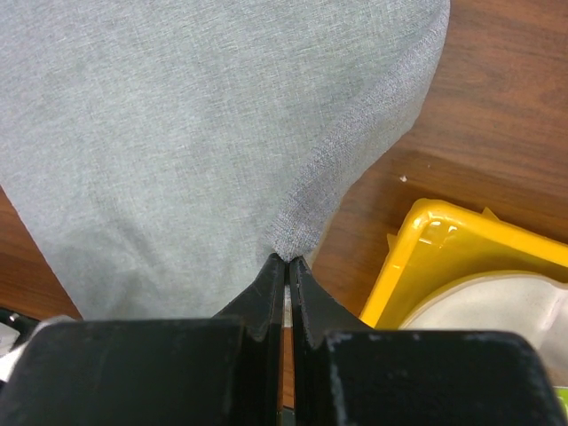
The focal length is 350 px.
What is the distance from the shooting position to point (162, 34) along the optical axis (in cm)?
26.7

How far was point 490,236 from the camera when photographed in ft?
0.713

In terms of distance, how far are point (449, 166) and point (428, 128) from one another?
3.4 centimetres

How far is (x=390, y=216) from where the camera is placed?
28.9 centimetres

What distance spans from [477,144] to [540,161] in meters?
0.048

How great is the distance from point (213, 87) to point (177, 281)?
0.628 ft

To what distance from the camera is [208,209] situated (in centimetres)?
31.5

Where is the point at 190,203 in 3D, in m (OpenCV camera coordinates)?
(-0.091, -0.014, 0.316)

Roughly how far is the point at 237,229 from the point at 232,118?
3.84 inches

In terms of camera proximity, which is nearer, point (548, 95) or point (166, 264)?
point (548, 95)

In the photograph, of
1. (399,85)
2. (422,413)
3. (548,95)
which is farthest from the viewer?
(548,95)

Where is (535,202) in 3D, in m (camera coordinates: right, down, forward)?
(0.188, -0.012, 0.265)

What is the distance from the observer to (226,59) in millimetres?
266

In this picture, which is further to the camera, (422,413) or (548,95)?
(548,95)

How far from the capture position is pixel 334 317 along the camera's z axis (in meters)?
0.082

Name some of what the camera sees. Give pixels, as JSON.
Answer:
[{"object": "yellow tray", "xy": [426, 240]}]

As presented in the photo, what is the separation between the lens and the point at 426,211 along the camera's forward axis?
0.220m

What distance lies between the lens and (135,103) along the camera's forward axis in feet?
0.954
